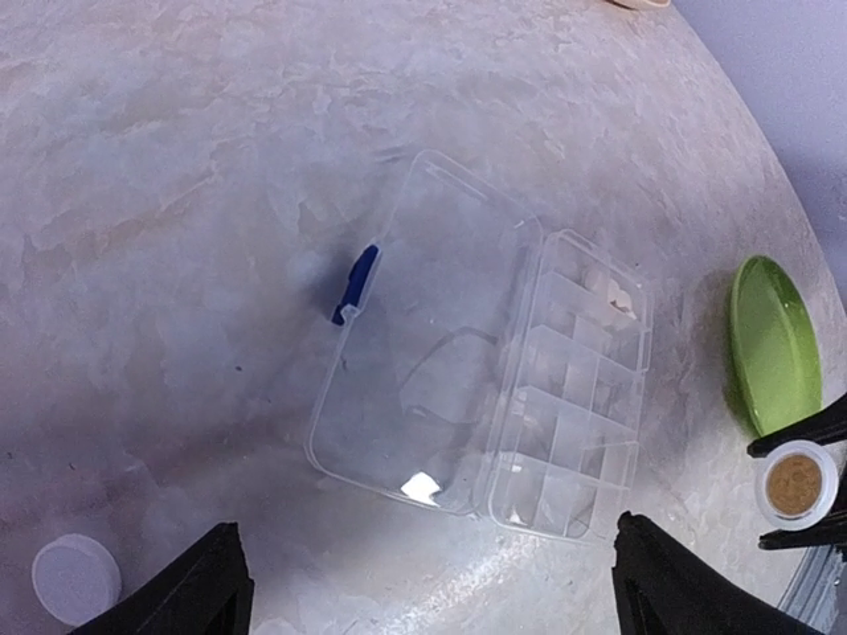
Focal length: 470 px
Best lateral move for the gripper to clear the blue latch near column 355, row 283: right.
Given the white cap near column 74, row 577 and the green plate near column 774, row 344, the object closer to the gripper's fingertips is the white cap.
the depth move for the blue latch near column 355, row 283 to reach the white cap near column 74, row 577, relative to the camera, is closer
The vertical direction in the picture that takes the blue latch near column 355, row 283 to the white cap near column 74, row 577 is down.
